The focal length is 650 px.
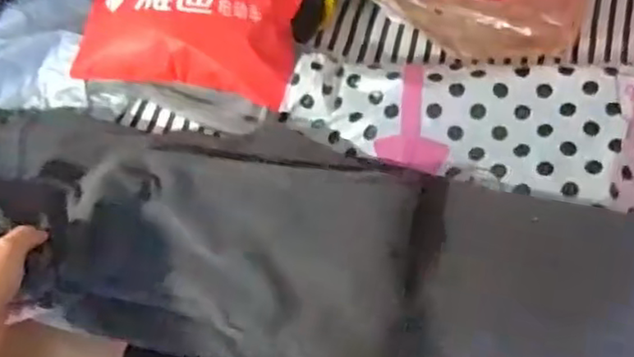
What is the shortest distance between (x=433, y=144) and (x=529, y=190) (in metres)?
0.12

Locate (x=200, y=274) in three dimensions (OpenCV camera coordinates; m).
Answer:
(-0.113, 0.095, 0.647)

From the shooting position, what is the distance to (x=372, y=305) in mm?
638

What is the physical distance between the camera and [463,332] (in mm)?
645

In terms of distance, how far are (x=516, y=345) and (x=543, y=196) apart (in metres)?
0.15

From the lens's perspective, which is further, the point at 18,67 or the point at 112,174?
the point at 18,67

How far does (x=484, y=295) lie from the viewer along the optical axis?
64.2cm

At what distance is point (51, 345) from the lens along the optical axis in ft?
3.42

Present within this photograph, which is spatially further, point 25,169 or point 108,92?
point 108,92

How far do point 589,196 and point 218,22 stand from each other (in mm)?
405

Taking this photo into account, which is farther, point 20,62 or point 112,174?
point 20,62

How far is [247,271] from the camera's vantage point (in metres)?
0.65

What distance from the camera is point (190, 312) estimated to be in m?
0.64

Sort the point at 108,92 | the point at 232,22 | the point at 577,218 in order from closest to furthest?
1. the point at 577,218
2. the point at 232,22
3. the point at 108,92

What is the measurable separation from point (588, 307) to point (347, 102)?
0.33 metres

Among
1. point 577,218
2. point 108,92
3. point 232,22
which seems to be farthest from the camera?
point 108,92

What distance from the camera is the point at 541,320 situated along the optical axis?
63.2 centimetres

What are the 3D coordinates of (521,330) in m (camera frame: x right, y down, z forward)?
(0.205, 0.152, 0.637)

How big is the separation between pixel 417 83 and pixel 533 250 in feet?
0.69

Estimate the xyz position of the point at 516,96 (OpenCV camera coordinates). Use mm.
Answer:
(209, -85, 675)

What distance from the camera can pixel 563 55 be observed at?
2.542 ft

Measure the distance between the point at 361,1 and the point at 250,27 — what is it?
22.9cm

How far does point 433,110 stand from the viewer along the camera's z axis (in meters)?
0.69
